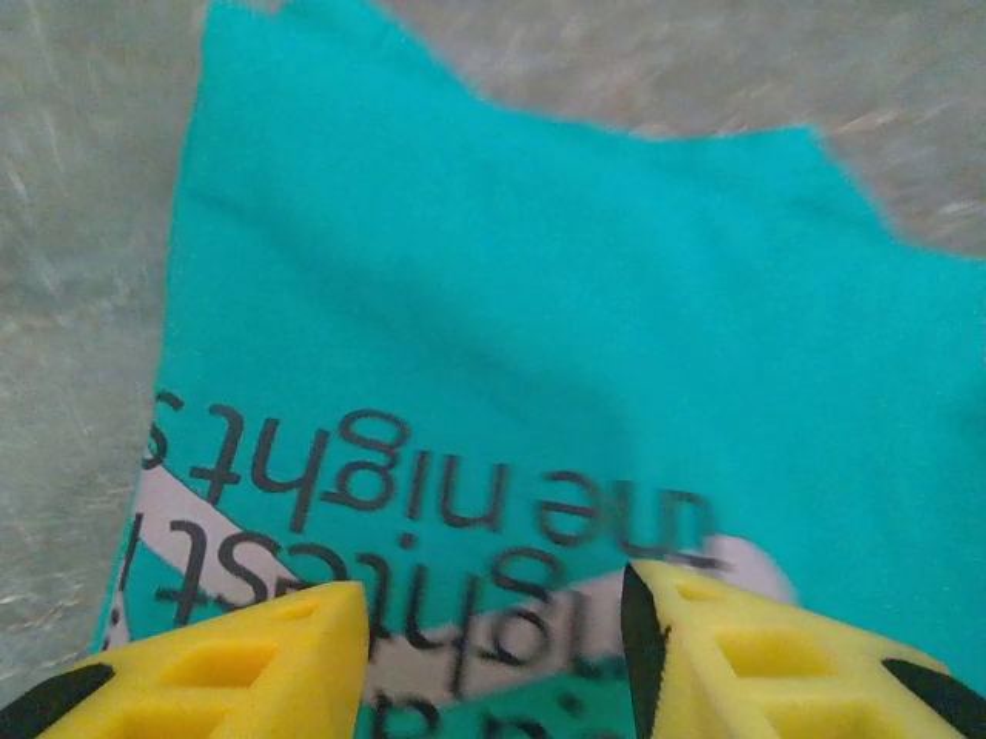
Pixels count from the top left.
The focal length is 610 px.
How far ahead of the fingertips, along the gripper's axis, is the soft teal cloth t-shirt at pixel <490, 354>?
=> That'd be 0.05 m.
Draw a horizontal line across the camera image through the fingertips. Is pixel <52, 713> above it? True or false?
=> False.
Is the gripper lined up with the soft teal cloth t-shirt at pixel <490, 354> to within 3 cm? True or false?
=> true
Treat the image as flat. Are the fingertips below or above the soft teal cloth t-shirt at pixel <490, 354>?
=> In the image, the fingertips are below the soft teal cloth t-shirt at pixel <490, 354>.
